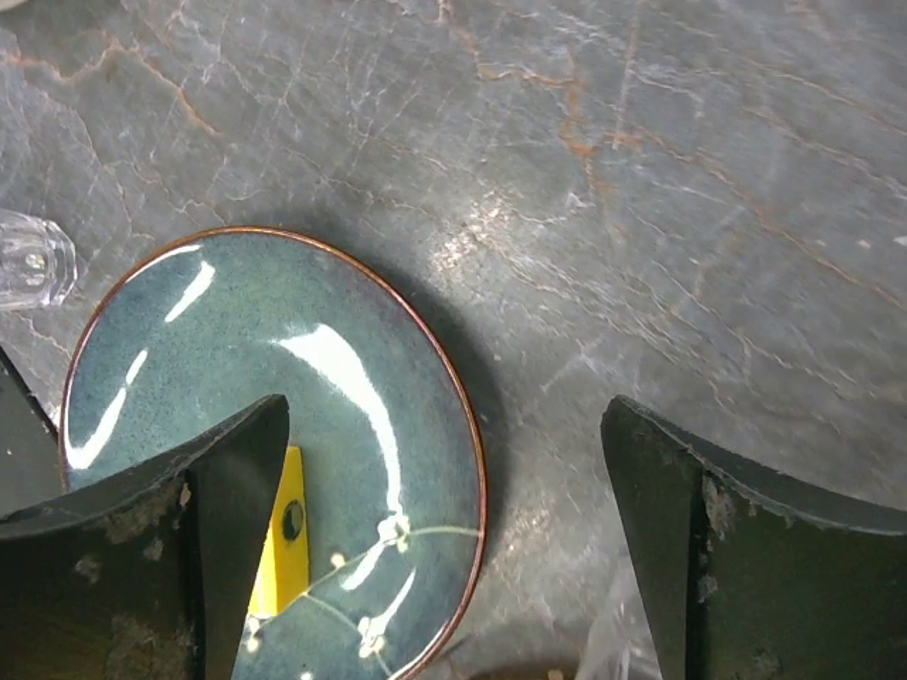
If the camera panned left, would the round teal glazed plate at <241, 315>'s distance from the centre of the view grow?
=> no
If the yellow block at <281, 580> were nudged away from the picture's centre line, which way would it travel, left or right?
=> left
